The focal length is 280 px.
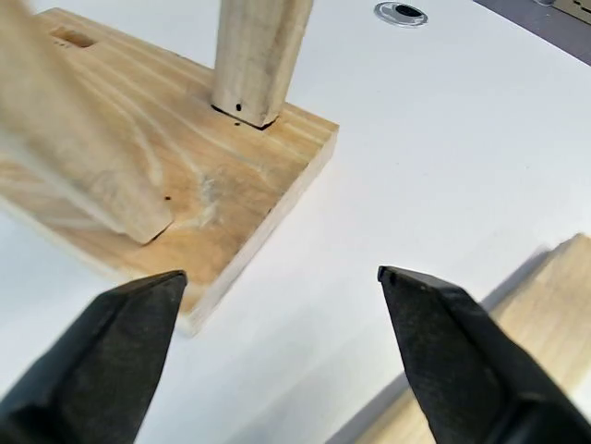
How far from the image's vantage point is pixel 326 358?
0.133m

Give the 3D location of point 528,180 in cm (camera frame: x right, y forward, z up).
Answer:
(16.7, 19.6, 4.6)

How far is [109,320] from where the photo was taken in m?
0.063

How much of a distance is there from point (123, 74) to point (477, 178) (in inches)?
10.14

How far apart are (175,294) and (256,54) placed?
0.439 feet

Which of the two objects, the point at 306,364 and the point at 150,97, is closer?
the point at 306,364

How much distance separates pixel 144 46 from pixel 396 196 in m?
0.220

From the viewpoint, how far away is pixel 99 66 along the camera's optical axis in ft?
0.661

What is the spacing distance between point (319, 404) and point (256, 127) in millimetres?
163

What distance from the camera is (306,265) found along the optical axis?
6.11 inches

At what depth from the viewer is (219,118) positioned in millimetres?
182

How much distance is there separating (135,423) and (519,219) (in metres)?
0.222

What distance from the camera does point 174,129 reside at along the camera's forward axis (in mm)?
173

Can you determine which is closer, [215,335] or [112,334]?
[112,334]

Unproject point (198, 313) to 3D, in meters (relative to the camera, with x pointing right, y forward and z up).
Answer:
(-0.043, 0.129, -0.030)

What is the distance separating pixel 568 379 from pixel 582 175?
0.547 ft

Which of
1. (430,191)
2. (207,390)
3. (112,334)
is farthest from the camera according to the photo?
(430,191)

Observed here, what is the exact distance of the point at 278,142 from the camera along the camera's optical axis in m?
0.176

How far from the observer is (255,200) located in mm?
153

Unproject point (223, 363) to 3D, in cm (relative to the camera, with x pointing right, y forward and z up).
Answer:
(-3.1, 13.0, -5.4)

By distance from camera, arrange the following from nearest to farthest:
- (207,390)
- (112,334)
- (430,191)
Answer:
(112,334) → (207,390) → (430,191)

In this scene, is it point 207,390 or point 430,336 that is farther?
point 207,390

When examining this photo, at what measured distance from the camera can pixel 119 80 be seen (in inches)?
7.64
